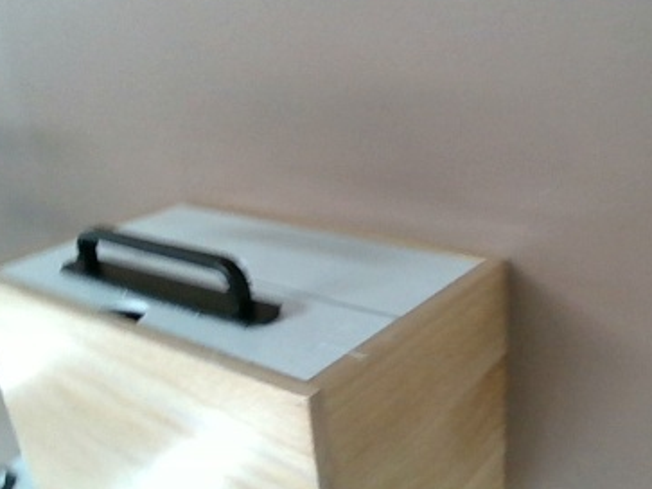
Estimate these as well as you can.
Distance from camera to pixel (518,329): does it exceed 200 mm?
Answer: yep
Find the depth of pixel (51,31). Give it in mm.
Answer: 738
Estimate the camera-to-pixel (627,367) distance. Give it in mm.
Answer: 434
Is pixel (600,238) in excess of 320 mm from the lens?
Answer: yep
